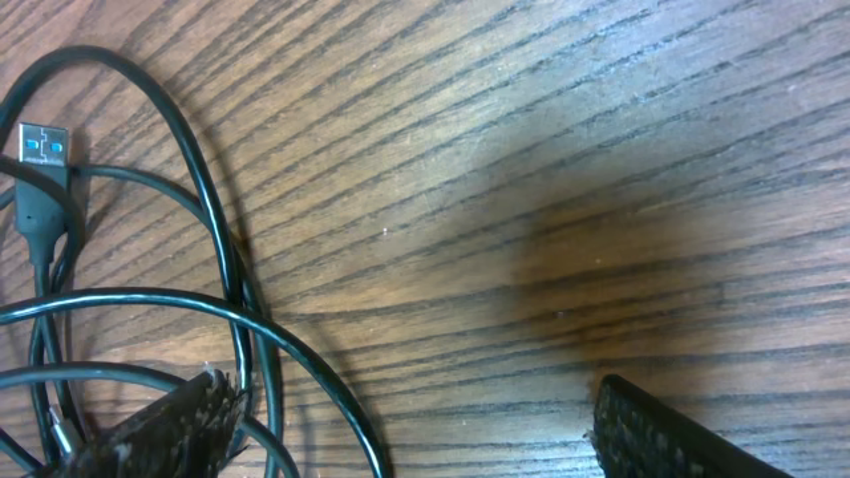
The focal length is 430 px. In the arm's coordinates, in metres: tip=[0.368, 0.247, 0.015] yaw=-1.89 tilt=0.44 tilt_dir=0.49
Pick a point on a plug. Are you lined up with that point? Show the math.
Plug: pixel (43, 150)
Where the gripper would land: (447, 356)
Gap right in the picture ≈ -0.147 m
Gap up in the picture ≈ 0.057 m
Picture right, in the arm's axes = (cos(yaw), sin(yaw)) = (cos(-1.89), sin(-1.89)) = (-0.314, -0.949)
Picture up, in the arm's axes = (-sin(yaw), cos(yaw)) = (0.949, -0.314)
Move = gap right * picture right + gap up * picture up = -0.147 * (-0.314, -0.949) + 0.057 * (0.949, -0.314) = (0.100, 0.122) m
New position = tip + move = (0.368, 0.247) + (0.100, 0.122) = (0.468, 0.369) m
Length of the move = sqrt(0.100^2 + 0.122^2) = 0.158 m
Lined up (within 0.02 m)? 0.158 >= 0.02, so no
